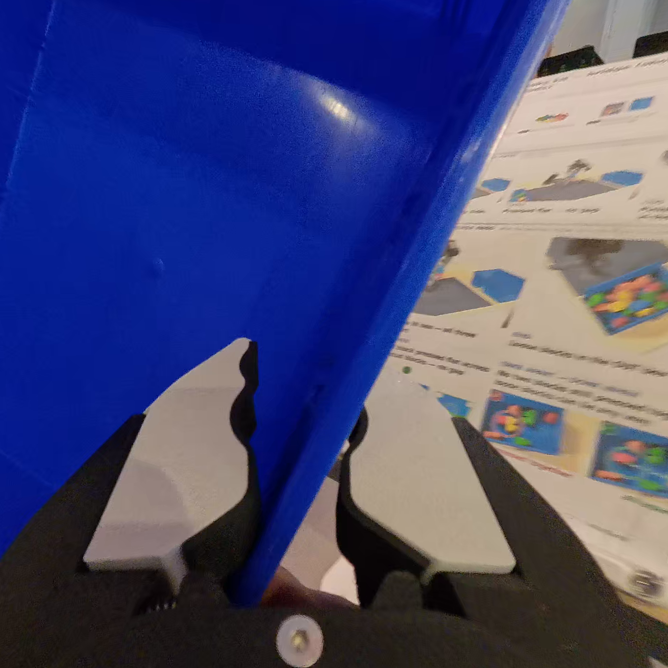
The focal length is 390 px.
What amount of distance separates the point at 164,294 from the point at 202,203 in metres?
0.044

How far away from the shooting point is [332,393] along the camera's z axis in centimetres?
8.8

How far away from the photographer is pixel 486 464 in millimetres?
82

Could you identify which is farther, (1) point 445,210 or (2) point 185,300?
(2) point 185,300

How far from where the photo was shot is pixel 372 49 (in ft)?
0.534

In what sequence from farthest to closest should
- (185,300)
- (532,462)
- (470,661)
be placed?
(532,462)
(185,300)
(470,661)

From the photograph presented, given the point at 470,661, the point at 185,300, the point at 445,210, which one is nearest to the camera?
the point at 470,661

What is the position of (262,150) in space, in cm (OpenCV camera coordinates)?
(-3.1, -7.6, 16.9)

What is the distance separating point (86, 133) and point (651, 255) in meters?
0.334

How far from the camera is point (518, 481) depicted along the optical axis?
0.079m

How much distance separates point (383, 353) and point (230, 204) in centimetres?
12.3

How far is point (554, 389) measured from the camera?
0.266 metres

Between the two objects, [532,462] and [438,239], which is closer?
[438,239]

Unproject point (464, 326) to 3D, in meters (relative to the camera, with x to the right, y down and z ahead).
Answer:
(0.100, -0.004, 0.313)

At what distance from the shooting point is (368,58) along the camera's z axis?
0.163 meters

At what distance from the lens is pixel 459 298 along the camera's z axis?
32.6 centimetres

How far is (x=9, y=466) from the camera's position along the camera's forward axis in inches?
7.20

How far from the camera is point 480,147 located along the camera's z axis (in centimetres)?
7.0

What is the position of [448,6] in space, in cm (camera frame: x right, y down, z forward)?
(4.0, -11.6, 15.4)

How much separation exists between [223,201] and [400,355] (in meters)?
0.202

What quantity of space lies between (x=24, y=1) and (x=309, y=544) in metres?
0.461

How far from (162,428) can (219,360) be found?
1.23 inches

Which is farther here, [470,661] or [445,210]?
[445,210]
